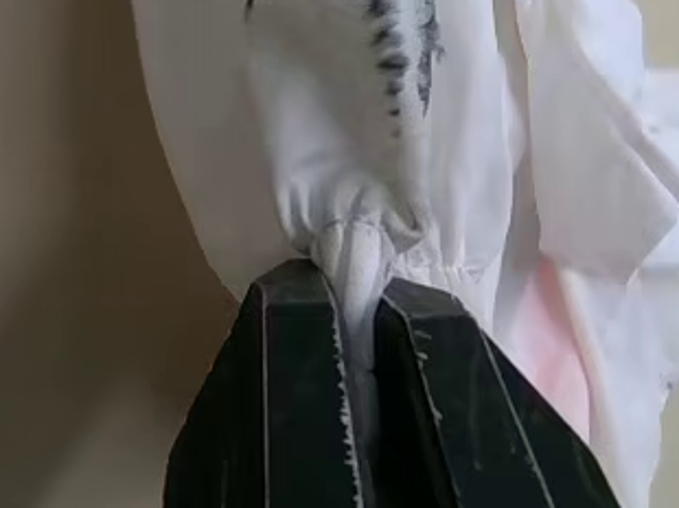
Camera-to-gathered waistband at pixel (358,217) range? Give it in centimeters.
8.6
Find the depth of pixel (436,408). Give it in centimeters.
6.8
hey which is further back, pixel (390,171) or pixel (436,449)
pixel (390,171)
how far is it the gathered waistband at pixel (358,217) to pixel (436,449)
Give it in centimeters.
2.8
